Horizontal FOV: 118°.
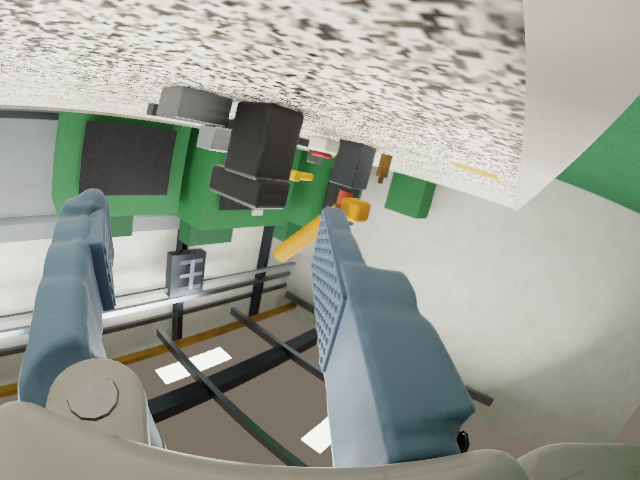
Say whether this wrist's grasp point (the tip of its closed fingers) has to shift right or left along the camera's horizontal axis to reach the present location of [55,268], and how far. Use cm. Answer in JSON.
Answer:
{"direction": "left", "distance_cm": 6.9}

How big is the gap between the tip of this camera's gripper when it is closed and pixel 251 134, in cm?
17.5

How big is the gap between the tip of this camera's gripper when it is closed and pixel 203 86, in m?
0.183

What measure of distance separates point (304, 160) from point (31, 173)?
387.7cm

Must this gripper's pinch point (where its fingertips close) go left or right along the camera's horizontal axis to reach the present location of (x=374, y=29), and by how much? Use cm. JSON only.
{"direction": "right", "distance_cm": 1.8}

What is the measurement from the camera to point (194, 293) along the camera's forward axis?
555.0 centimetres

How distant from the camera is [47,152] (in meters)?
2.844

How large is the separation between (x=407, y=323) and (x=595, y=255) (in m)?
6.298

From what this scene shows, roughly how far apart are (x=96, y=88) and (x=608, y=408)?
7.879 m

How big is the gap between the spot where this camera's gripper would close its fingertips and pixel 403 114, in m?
0.102

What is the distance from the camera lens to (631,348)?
346.3cm

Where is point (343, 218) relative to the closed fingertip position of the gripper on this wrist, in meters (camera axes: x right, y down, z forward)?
(0.012, -0.008, -0.017)

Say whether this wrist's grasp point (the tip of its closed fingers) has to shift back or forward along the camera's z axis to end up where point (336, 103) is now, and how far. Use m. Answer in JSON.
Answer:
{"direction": "forward", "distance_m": 0.059}

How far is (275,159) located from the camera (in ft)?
0.941

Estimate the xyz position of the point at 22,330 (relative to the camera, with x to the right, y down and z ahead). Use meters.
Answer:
(-4.317, 1.313, 2.867)

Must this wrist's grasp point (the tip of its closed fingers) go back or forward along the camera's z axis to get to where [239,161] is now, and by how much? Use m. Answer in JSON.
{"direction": "forward", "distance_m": 0.143}

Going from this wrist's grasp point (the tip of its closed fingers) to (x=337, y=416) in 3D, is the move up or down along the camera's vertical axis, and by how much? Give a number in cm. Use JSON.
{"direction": "down", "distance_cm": 4.6}

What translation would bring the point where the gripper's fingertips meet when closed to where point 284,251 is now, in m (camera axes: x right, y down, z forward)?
(-0.031, 0.012, 0.140)

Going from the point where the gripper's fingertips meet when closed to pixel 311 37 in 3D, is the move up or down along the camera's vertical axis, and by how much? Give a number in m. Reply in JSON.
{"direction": "up", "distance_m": 0.067}

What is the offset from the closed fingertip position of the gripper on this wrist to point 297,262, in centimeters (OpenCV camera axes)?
(-58.2, 58.5, 785.9)
